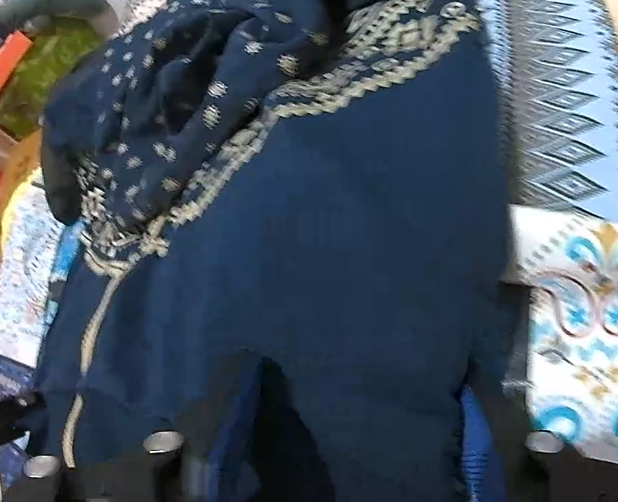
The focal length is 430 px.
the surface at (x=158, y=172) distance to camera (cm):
25.6
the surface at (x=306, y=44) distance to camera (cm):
21.1
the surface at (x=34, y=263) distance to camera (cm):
51.2
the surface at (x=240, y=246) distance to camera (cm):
14.3
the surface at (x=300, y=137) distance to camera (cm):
16.0
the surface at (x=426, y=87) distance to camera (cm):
15.6
